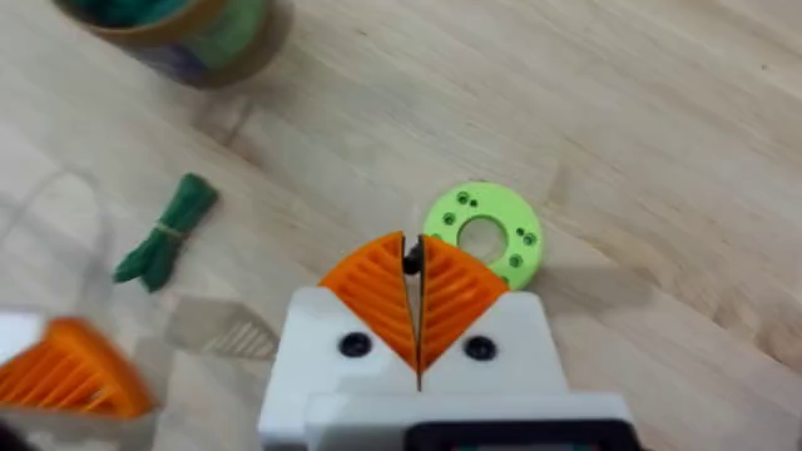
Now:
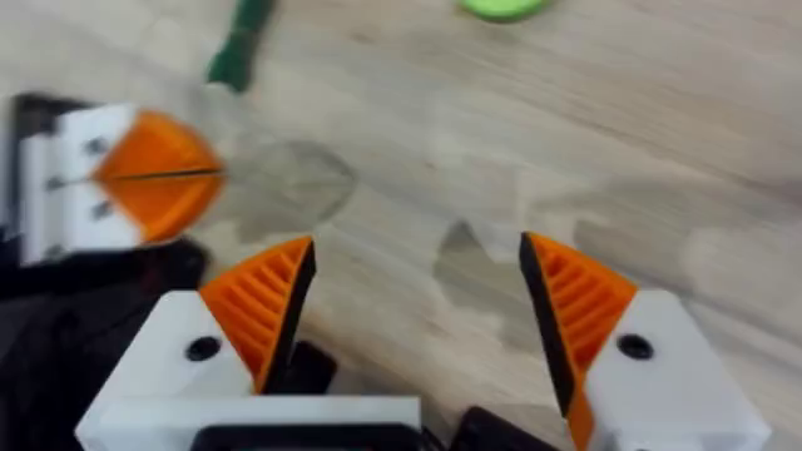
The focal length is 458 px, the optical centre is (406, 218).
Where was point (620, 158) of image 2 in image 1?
out of view
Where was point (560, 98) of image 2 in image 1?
hidden
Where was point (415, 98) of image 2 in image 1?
hidden
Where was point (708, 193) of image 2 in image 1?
out of view
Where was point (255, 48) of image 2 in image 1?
[184, 245]
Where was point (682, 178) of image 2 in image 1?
out of view
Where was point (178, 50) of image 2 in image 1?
[83, 218]
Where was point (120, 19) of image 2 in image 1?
[15, 159]
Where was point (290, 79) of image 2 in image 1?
[219, 292]
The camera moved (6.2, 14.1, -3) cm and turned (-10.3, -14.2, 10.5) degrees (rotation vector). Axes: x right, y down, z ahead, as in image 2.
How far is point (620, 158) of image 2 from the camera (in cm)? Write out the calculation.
In image 1: out of view, so can't triangulate
Depth by eye ~ 34.7 cm
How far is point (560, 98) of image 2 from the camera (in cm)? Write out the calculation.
In image 1: hidden, so can't triangulate
Depth by eye ~ 35.8 cm
